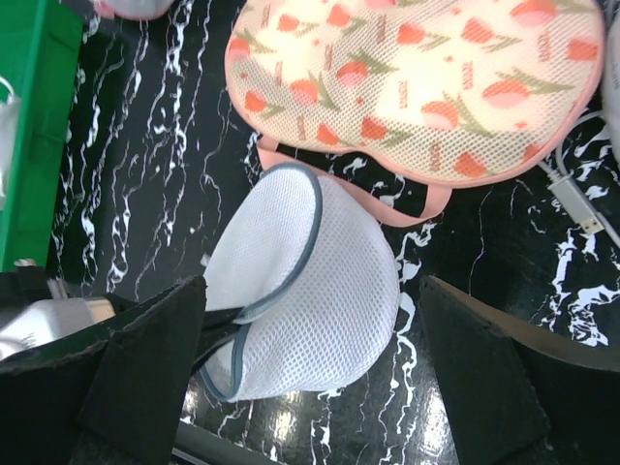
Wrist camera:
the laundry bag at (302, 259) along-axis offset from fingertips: 0.077 m
